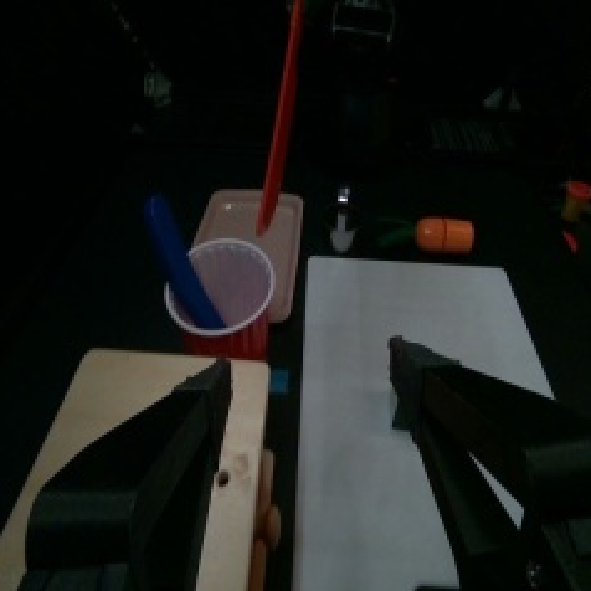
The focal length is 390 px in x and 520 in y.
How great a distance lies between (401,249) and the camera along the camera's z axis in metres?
0.541

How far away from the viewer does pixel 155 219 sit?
0.327m

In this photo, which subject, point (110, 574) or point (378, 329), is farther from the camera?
point (378, 329)

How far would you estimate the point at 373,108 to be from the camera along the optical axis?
0.623 metres

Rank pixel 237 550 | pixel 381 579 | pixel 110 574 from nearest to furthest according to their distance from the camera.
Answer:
pixel 110 574 → pixel 237 550 → pixel 381 579

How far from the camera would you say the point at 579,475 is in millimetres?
71

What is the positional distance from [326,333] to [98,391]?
249mm

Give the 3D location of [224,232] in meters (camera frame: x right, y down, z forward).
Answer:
(-0.102, -0.068, 0.563)

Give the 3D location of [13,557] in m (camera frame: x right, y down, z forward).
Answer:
(-0.158, 0.110, 0.218)

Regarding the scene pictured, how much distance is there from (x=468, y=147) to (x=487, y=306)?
338 mm

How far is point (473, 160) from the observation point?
0.673 metres

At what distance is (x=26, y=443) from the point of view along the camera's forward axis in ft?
1.233

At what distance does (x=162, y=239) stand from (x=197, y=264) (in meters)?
0.048

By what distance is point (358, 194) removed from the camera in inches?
24.22

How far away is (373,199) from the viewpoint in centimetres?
60.9

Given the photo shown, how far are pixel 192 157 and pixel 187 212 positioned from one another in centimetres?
12.2

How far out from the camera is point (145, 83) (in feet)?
2.531

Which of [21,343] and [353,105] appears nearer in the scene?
[21,343]

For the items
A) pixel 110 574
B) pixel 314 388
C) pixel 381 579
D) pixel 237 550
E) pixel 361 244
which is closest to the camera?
pixel 110 574

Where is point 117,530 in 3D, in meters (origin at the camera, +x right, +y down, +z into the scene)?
(-0.031, 0.031, 0.069)

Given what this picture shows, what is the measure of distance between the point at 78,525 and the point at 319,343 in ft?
1.253

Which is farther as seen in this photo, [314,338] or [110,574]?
[314,338]
